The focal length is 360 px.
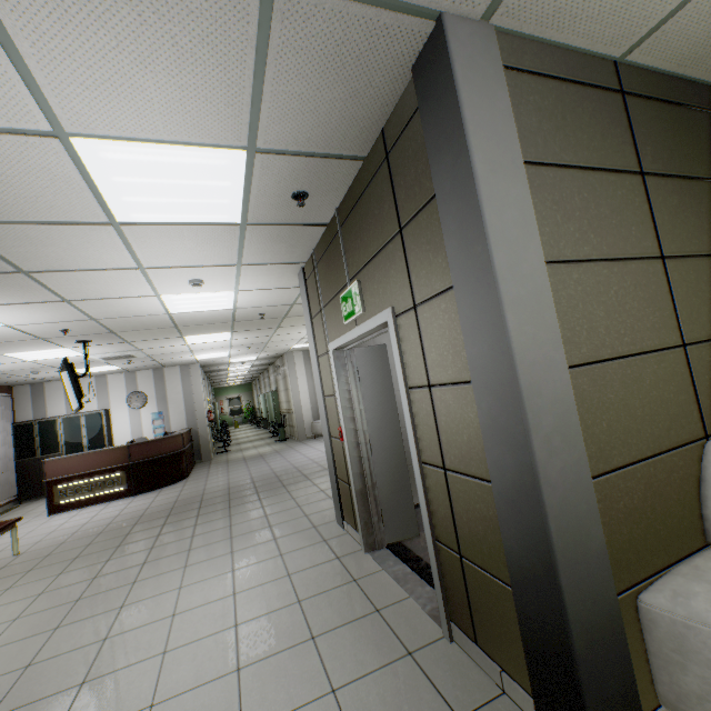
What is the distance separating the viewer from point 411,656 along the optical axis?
7.16ft

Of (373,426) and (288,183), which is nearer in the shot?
(288,183)

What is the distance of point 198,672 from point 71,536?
205 inches

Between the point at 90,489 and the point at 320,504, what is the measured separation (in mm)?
5970

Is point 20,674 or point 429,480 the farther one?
point 20,674

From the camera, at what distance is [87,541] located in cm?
548

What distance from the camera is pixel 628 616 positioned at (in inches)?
61.1

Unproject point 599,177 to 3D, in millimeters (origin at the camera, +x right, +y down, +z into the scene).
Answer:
(1296, -947, 1889)

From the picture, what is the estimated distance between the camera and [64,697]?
7.62 feet

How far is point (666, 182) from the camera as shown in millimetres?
2094

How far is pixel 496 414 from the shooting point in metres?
1.62

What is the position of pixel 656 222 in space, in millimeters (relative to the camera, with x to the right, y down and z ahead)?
(1697, -750, 2008)

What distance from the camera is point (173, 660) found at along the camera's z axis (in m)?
2.50

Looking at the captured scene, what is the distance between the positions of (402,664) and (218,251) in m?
3.74

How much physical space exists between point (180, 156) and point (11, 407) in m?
11.7

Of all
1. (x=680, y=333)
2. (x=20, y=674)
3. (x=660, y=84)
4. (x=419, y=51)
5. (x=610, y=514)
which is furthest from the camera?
(x=20, y=674)

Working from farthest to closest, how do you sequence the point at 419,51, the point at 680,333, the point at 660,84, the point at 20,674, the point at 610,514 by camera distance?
the point at 20,674 > the point at 660,84 > the point at 680,333 > the point at 419,51 > the point at 610,514

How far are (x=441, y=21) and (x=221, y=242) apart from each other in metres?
2.59

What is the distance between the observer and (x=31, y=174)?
219 cm

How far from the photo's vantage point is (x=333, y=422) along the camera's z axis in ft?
13.8

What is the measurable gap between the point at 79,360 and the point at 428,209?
9241mm

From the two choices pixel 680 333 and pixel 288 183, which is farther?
pixel 288 183

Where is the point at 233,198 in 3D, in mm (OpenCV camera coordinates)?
(-956, -1236, 2795)
